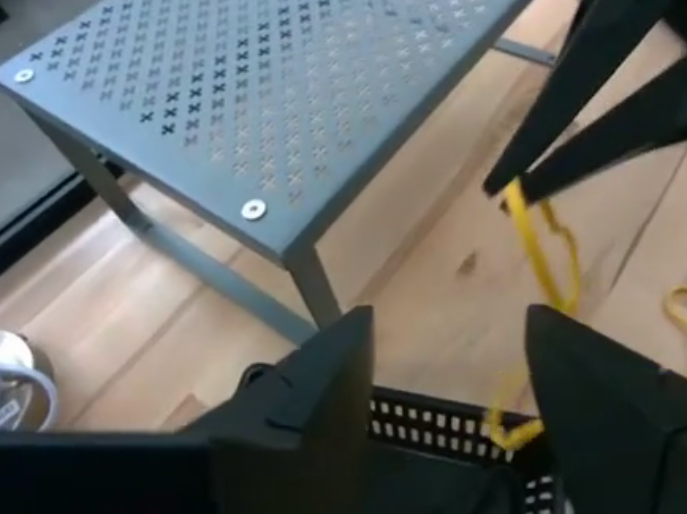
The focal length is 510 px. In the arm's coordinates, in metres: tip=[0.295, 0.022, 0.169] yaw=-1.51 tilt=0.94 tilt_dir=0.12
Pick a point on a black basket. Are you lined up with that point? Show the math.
Black basket: at (439, 465)
Spot straight below the gripper: (458, 470)
Error right in the image ≈ -0.011 m
Error up in the image ≈ 0.003 m
Image right, in the arm's axes = (cos(yaw), sin(yaw)) = (cos(-1.51), sin(-1.51)) = (0.061, -0.998)
Image up, in the arm's axes = (-sin(yaw), cos(yaw)) = (0.998, 0.061)
Move = error right * image right + error up * image up = -0.011 * (0.061, -0.998) + 0.003 * (0.998, 0.061) = (0.002, 0.011) m
Goal = tip + move = (0.295, 0.022) + (0.002, 0.011) = (0.297, 0.033) m
Distance to move = sqrt(0.002^2 + 0.011^2) = 0.011 m
Lined up (within 0.02 m)? 0.011 < 0.02, so yes
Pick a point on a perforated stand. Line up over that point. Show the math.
Perforated stand: at (252, 73)
Spot straight below the gripper: (458, 470)
Error right in the image ≈ -0.091 m
Error up in the image ≈ 0.158 m
Image right, in the arm's axes = (cos(yaw), sin(yaw)) = (cos(-1.51), sin(-1.51)) = (0.061, -0.998)
Image up, in the arm's axes = (-sin(yaw), cos(yaw)) = (0.998, 0.061)
Move = error right * image right + error up * image up = -0.091 * (0.061, -0.998) + 0.158 * (0.998, 0.061) = (0.152, 0.100) m
Goal = tip + move = (0.295, 0.022) + (0.152, 0.100) = (0.447, 0.122) m
Distance to move = sqrt(0.152^2 + 0.100^2) = 0.182 m
Lined up before moving (within 0.02 m)? 0.182 >= 0.02, so no
